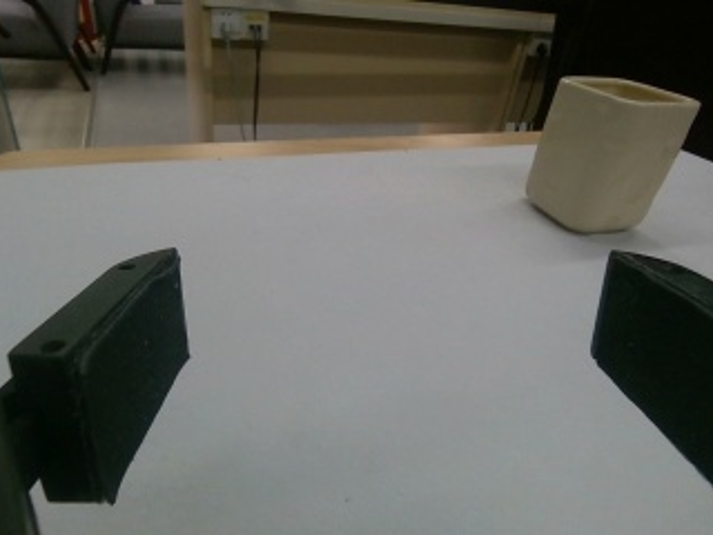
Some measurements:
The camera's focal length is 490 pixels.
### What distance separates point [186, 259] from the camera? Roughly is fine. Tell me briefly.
Maybe 307 millimetres.

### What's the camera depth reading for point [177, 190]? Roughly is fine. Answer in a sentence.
The camera is 387 millimetres from point [177, 190].

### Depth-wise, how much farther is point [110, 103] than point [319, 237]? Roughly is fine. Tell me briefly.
About 2437 millimetres.

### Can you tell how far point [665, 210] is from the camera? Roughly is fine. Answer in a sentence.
It's roughly 472 millimetres from the lens.

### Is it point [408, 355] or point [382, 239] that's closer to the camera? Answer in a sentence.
Point [408, 355] is in front.

